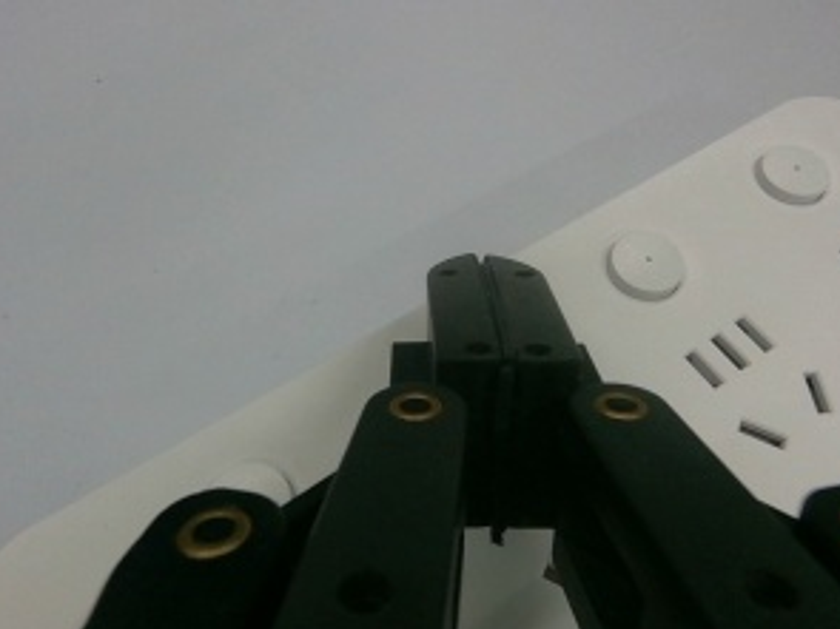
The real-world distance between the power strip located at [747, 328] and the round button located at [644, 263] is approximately 2.2 cm.
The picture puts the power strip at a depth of 11.5 cm.
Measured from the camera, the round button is 12.0 cm away.
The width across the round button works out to 1.4 cm.
